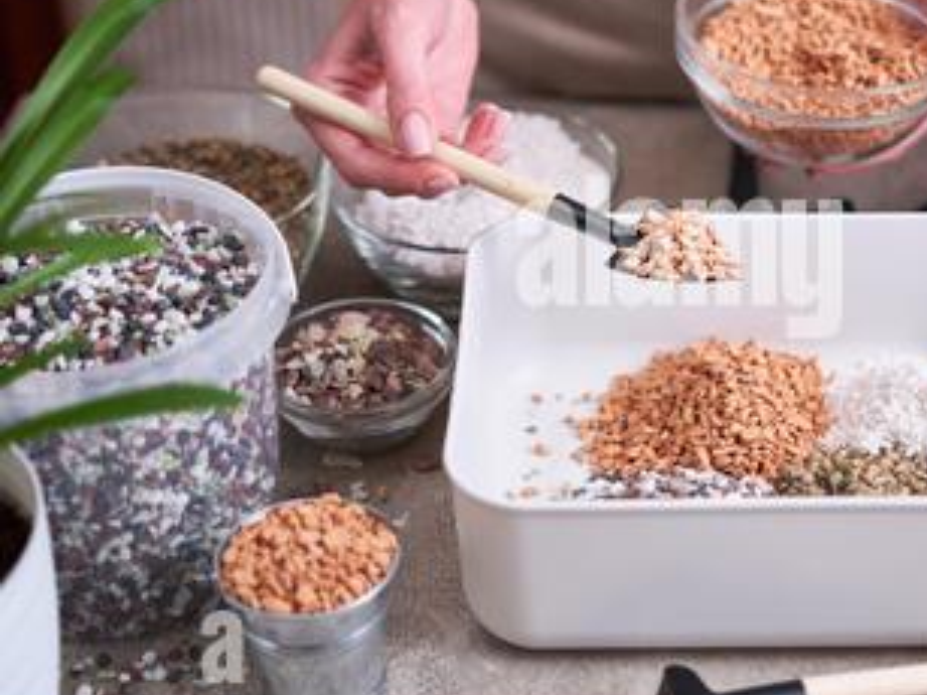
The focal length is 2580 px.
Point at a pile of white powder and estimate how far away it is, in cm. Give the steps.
Position in the image: (481, 206)
Endpoints: (375, 231), (587, 155)
Size in pixels = √((587 - 375)² + (231 - 155)²) = 225 px
Physical size ≈ 10.4 cm
Distance = focal length × physical size / size in pixels = 2580 × 10.4 / 225 = 119.3 cm
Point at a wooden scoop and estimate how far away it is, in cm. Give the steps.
Position in the image: (451, 158)
Endpoints: (258, 74), (635, 243)
Size in pixels = √((635 - 258)² + (243 - 74)²) = 413 px
Physical size ≈ 17.4 cm
Distance = focal length × physical size / size in pixels = 2580 × 17.4 / 413 = 108.7 cm
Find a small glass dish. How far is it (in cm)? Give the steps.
Position in the image: (442, 261)
Endpoints: (366, 264), (617, 158)
Size in pixels = √((617 - 366)² + (264 - 158)²) = 272 px
Physical size ≈ 12.2 cm
Distance = focal length × physical size / size in pixels = 2580 × 12.2 / 272 = 115.7 cm
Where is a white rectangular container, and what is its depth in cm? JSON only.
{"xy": [813, 536], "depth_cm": 97.7}
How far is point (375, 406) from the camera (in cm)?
108.4
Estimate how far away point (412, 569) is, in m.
1.049
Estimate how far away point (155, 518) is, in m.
0.985
